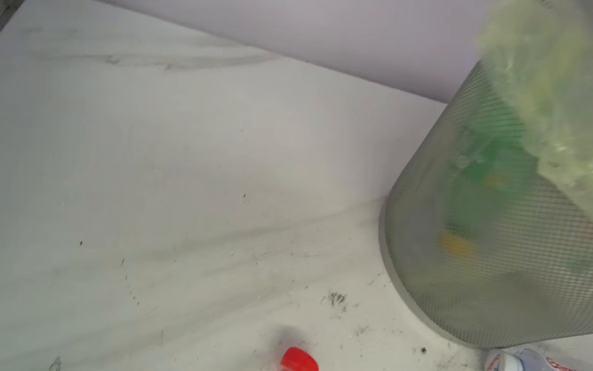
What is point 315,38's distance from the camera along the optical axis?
0.516 metres

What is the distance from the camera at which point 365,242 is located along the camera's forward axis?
39.5 cm

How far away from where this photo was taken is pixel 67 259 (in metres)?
0.326

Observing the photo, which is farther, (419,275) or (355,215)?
(355,215)

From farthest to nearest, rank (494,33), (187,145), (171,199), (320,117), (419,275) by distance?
(320,117)
(187,145)
(171,199)
(419,275)
(494,33)

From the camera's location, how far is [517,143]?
20.4 cm

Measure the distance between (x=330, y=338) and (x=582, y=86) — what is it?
0.270 meters

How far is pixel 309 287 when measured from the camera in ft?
1.171

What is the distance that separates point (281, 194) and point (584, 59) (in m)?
0.293

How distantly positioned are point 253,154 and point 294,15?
0.198 m

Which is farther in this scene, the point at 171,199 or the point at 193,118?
the point at 193,118

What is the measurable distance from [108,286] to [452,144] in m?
0.308

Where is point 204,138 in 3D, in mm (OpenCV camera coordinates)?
(-103, -48, 417)

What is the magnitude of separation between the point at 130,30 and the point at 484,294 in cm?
48.3

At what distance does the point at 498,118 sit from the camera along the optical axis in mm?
218

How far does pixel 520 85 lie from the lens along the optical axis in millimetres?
187

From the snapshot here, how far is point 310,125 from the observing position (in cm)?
46.1

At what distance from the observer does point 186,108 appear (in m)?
0.433

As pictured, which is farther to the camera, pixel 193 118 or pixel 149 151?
pixel 193 118

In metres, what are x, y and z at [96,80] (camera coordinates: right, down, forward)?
(-0.224, -0.109, 0.425)

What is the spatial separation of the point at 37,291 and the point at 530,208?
1.236ft

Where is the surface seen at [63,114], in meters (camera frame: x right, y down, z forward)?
(-0.242, -0.068, 0.395)

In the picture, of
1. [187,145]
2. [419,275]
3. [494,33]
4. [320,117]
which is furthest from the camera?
[320,117]
